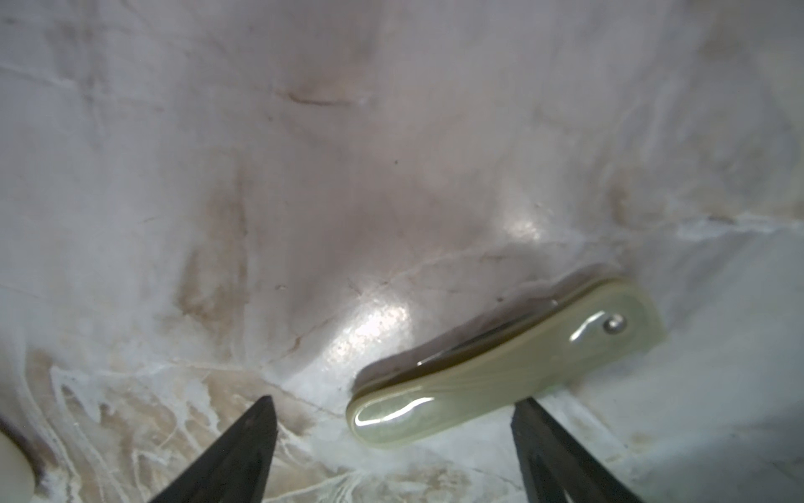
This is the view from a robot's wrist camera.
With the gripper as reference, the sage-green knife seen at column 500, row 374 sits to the right.
